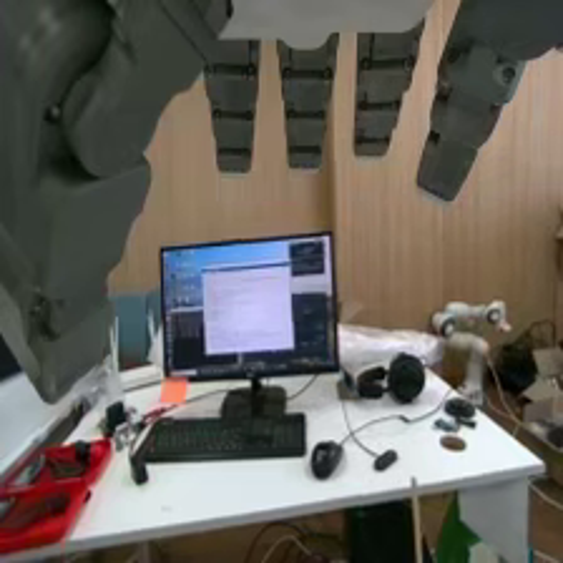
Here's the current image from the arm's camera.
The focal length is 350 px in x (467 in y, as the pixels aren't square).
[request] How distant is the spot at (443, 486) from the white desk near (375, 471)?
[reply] roughly 14.1 cm
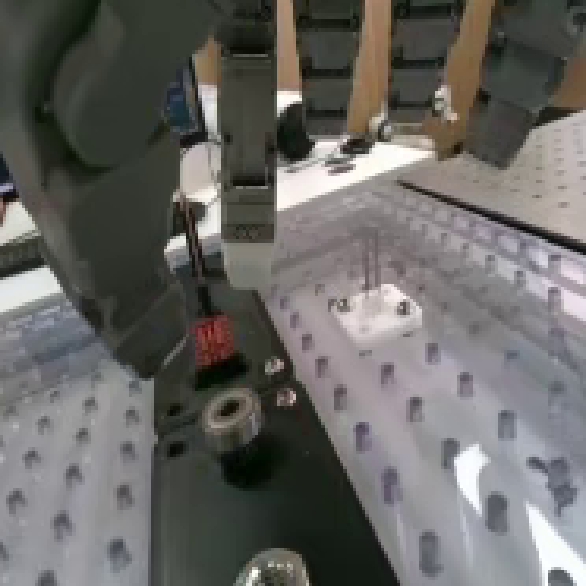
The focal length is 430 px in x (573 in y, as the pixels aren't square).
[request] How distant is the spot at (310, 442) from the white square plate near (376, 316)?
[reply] roughly 8.2 cm
